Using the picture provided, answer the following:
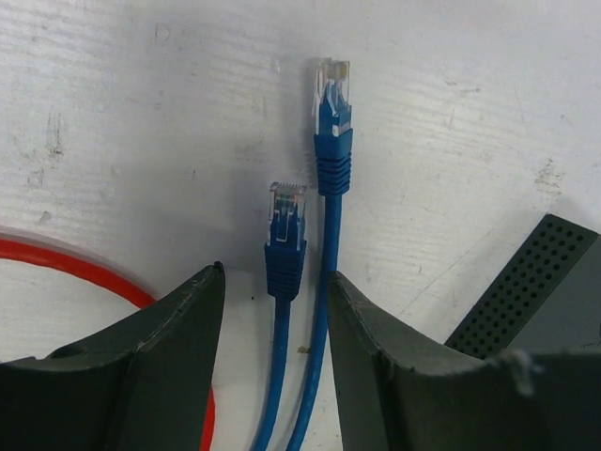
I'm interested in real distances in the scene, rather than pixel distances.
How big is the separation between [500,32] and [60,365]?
0.169m

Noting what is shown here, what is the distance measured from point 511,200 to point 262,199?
11.2cm

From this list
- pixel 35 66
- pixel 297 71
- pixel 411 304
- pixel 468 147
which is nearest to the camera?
pixel 35 66

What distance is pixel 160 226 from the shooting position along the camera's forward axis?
0.453ft

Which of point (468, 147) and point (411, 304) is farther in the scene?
point (411, 304)

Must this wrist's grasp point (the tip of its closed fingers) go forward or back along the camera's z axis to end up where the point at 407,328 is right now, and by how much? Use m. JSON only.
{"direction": "back", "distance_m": 0.057}

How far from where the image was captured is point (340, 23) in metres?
0.132

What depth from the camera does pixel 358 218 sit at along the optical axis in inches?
6.32

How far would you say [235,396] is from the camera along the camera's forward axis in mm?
175

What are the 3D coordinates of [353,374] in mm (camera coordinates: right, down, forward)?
(11, 30, 83)

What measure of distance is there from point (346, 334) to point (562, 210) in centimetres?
15.1

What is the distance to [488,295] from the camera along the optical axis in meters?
0.194

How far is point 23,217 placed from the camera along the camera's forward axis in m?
0.124

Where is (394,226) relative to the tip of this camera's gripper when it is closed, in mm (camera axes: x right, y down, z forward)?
(48, -18, 18)

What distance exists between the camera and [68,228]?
0.424ft

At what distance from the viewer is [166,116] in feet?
0.413

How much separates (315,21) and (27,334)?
0.472 feet

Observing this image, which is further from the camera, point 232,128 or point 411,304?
point 411,304

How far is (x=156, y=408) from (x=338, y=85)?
4.05 inches

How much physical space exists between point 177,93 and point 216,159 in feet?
0.078

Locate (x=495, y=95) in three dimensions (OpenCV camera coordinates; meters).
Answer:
(0.075, -0.050, 0.159)

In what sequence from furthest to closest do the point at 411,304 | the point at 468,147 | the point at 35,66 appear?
the point at 411,304
the point at 468,147
the point at 35,66

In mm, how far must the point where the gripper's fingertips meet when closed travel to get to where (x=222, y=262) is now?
20

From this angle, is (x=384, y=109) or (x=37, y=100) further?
(x=384, y=109)

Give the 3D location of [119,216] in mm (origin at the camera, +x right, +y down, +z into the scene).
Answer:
(-60, -3, 133)

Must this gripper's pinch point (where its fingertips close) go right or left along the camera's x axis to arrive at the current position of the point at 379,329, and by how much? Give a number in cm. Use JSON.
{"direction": "right", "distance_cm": 2.7}

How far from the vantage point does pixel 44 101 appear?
0.115m
